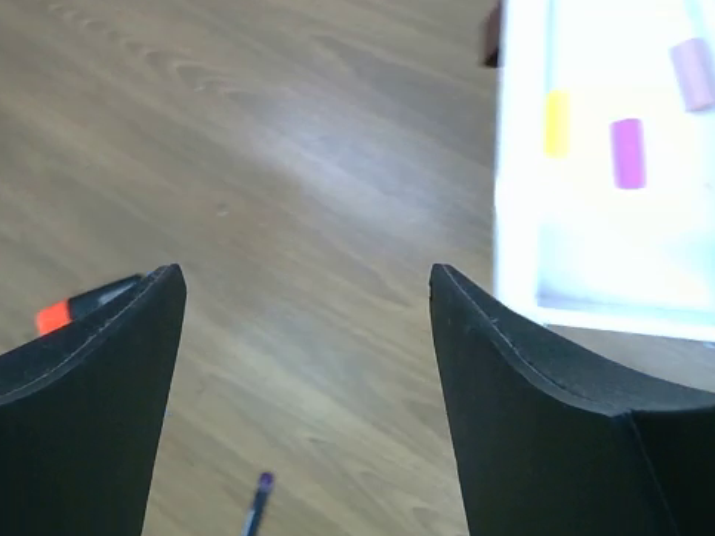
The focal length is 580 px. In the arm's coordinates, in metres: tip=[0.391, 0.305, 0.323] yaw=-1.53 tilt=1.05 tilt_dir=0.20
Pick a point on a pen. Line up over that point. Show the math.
Pen: at (253, 518)
Where the gripper would land: (431, 287)
Error right in the image ≈ -0.146 m
Error up in the image ≈ -0.178 m
Image right, in the arm's axes = (cos(yaw), sin(yaw)) = (cos(-1.53), sin(-1.53)) = (0.041, -0.999)
Image up, in the arm's axes = (-sin(yaw), cos(yaw)) = (0.999, 0.041)
Move = error right × image right + error up × image up = -0.146 × (0.041, -0.999) + (-0.178) × (0.999, 0.041) = (-0.184, 0.139) m
Goal = tip + move = (0.391, 0.305) + (-0.184, 0.139) = (0.207, 0.444) m
Length of the move = √((-0.184)² + 0.139²) = 0.231 m
Lined up before the move (within 0.02 m)? 0.231 ≥ 0.02, so no
